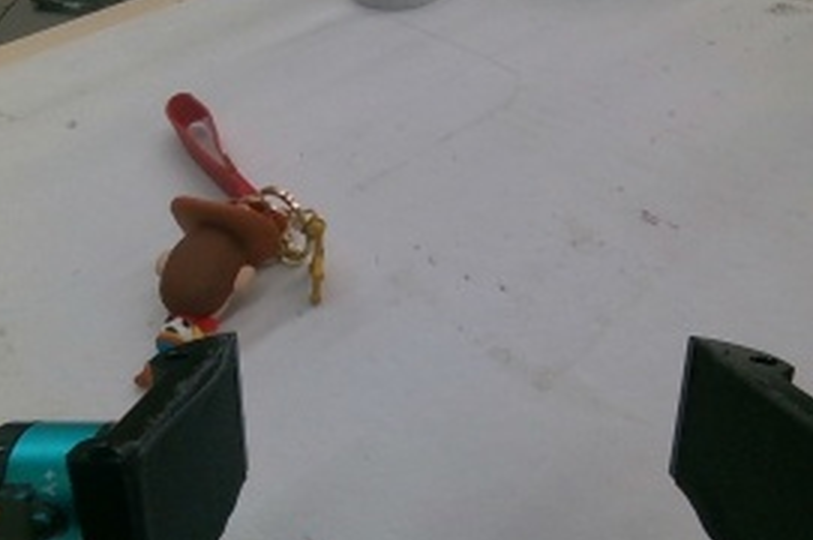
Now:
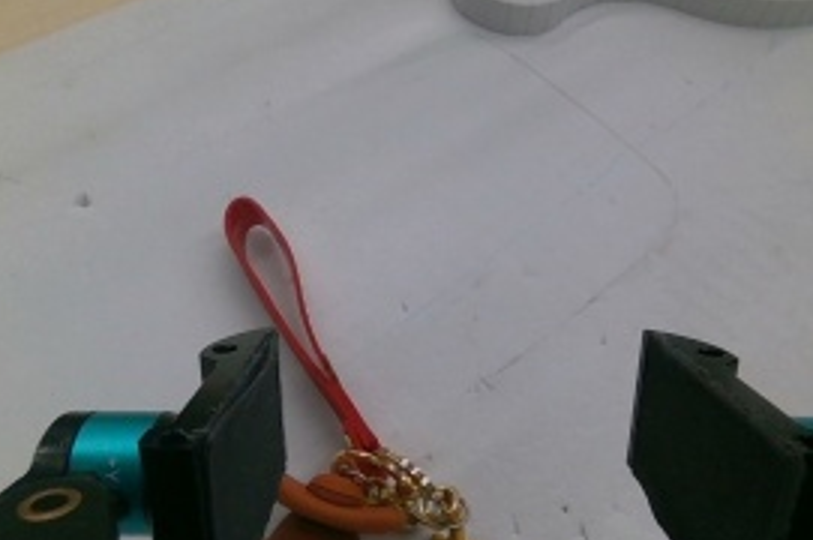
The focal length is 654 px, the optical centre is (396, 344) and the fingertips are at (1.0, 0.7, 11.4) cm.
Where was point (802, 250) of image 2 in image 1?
[619, 96]
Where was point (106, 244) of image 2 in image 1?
[85, 144]
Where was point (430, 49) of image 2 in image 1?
[333, 24]
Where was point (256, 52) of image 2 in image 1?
[205, 38]
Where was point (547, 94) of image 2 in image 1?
[421, 37]
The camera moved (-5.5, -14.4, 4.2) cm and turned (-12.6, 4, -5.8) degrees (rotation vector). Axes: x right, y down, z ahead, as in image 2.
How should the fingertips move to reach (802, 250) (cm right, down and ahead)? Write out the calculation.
Same point in image 1: (619, 96)
Lens distortion: small
Without the rotation = (619, 96) rotated by (12.6, -4, 5.8) degrees = (624, -53)
Parallax in y = -53 - 250 = -303 px
Pixels from centre = -53 - 344 = -397 px
Depth = (focal length * move down - pixels from centre * move ahead) / parallax = (654 * (-14.4) - (-397) * 4.2) / (-303) = (-9417.6 - (-1667.4)) / (-303) = -7750.2 / (-303) = 25.6 cm
Right of the camera ≈ 16.1 cm
Down from the camera ≈ -3.7 cm
From the fingertips = (right, down, depth) - fingertips = (16.1, -3.7, 25.6) - (1.0, 0.7, 11.4) = (15.1, -4.4, 14.2) cm
Between the fingers? no
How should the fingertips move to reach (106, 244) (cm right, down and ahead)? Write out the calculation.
Same point in image 1: (85, 144)
Lens distortion: small
Without the rotation = (85, 144) rotated by (12.6, -4, 5.8) degrees = (22, -78)
Parallax in y = -78 - 244 = -322 px
Pixels from centre = -78 - 344 = -422 px
Depth = (focal length * move down - pixels from centre * move ahead) / parallax = (654 * (-14.4) - (-422) * 4.2) / (-322) = (-9417.6 - (-1772.4)) / (-322) = -7645.2 / (-322) = 23.7 cm
Right of the camera = (x - centre x) * depth / focal length = (106 - 396) * 23.7 / 654 = -10.5 cm
Down from the camera = (y - centre y) * depth / focal length = (244 - 344) * 23.7 / 654 = -3.6 cm
From the fingertips = (right, down, depth) - fingertips = (-10.5, -3.6, 23.7) - (1.0, 0.7, 11.4) = (-11.5, -4.3, 12.3) cm
Between the fingers? no
